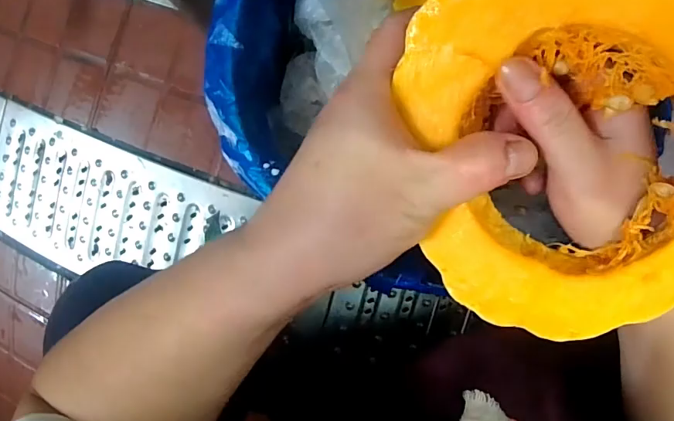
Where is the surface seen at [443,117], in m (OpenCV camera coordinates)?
(0.040, -0.036, 0.176)

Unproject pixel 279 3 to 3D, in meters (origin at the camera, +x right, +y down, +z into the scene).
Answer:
(-0.043, -0.135, 0.296)

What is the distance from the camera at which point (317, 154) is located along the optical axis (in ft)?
0.58

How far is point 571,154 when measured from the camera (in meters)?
0.16

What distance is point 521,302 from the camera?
0.18 meters

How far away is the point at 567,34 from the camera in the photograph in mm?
153

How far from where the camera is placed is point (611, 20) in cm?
13.5

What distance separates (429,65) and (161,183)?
54.0 centimetres

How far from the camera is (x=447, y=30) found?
6.43 inches

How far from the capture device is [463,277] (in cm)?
19.1

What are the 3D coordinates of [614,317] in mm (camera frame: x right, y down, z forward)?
(108, 47, 165)

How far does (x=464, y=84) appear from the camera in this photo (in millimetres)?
169

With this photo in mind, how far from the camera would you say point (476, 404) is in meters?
0.23
